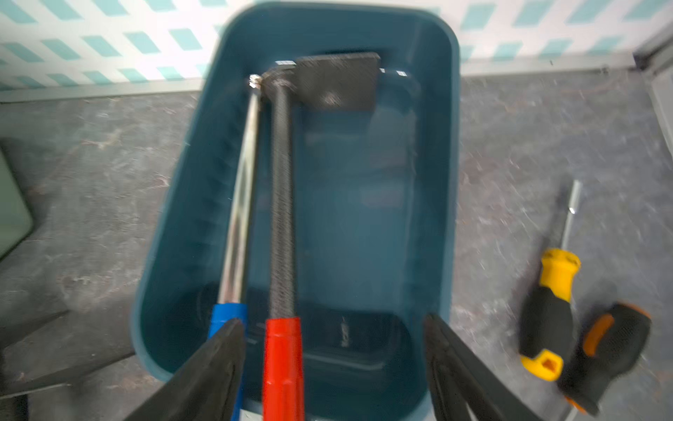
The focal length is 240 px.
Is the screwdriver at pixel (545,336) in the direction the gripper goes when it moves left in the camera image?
no
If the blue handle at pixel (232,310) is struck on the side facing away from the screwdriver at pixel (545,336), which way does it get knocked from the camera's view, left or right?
right
